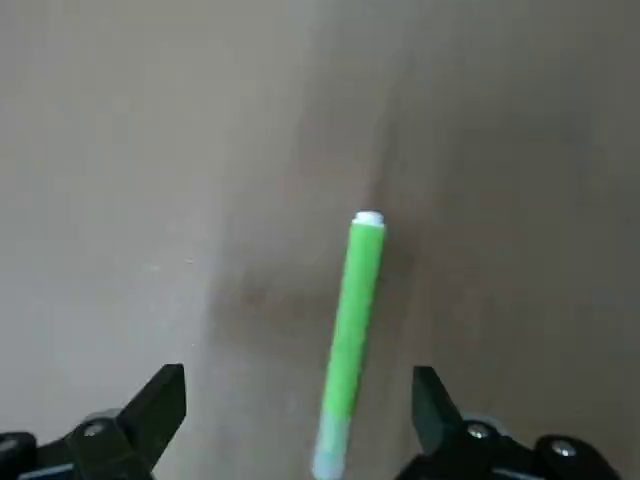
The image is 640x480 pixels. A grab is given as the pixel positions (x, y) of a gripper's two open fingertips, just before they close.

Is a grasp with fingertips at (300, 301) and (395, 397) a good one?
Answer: No

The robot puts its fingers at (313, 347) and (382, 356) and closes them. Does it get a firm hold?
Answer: Yes

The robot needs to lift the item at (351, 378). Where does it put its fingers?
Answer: [[280, 342], [416, 357]]

